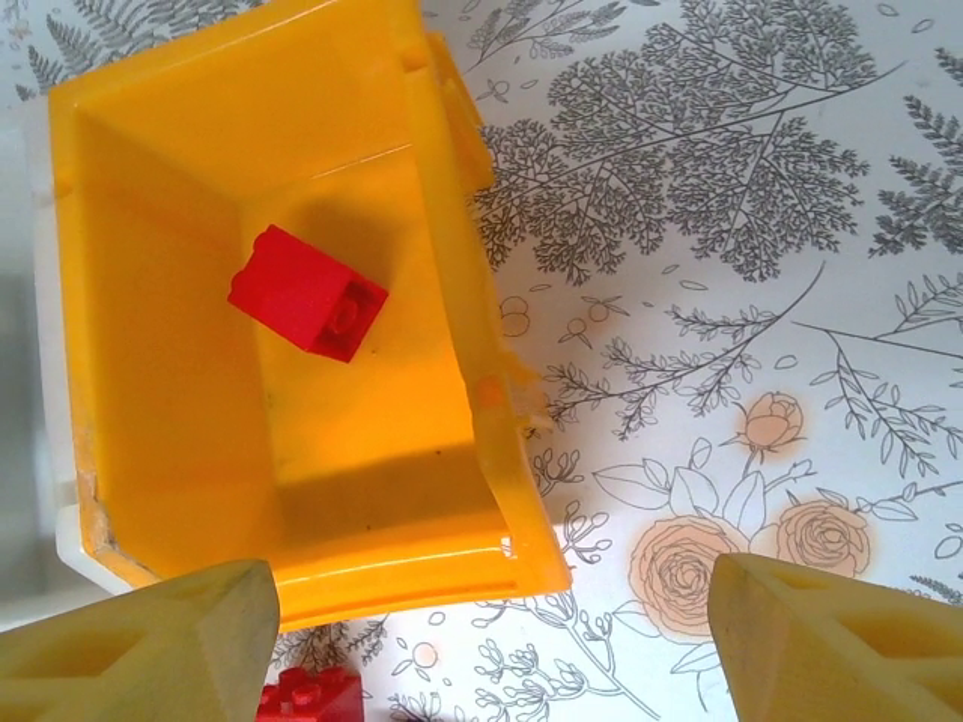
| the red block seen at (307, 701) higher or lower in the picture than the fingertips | lower |
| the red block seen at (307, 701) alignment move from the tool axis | 59 millimeters to the left, 110 millimeters down |
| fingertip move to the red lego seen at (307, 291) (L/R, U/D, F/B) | 61 millimeters to the left, 9 millimeters up, 121 millimeters forward |
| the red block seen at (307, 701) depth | 191 millimeters |
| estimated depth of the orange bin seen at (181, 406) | 189 millimeters |
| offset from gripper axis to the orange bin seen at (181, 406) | 99 millimeters to the left, 22 millimeters down |
